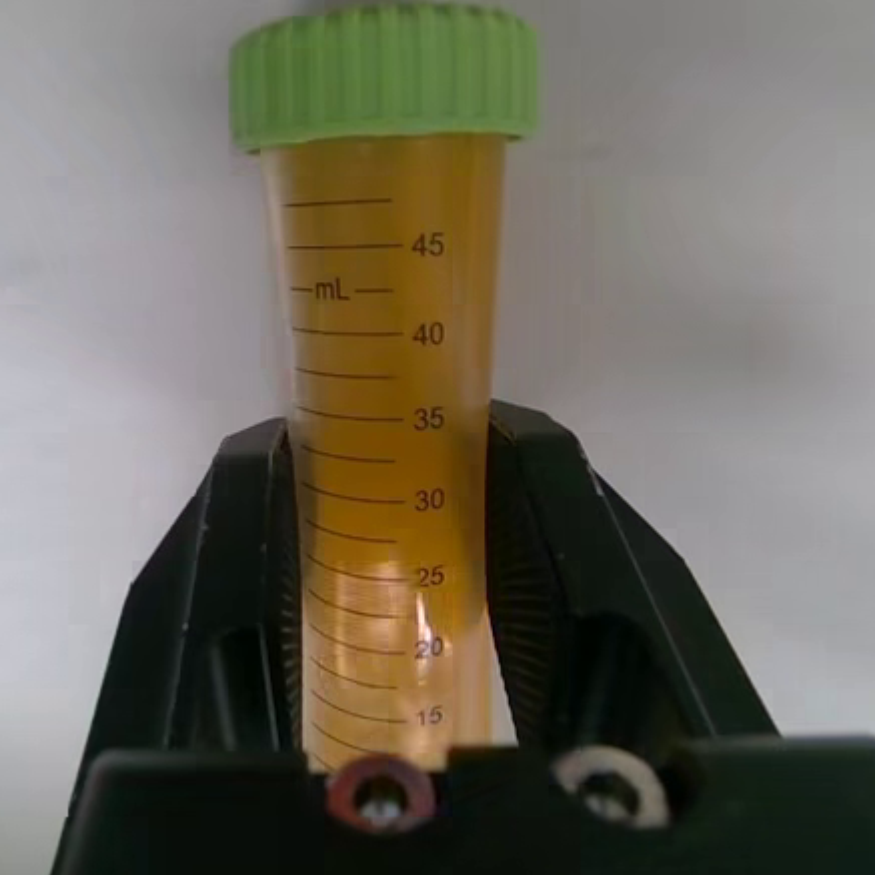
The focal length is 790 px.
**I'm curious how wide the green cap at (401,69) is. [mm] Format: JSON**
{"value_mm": 11}

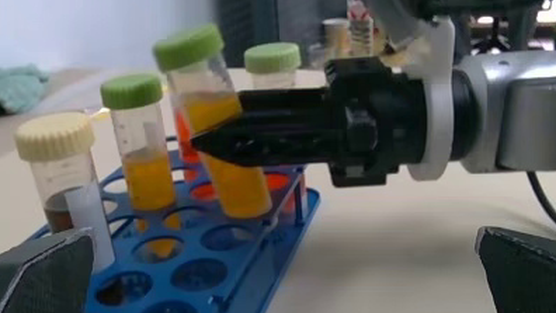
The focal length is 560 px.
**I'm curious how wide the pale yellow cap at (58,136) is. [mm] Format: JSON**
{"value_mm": 34}

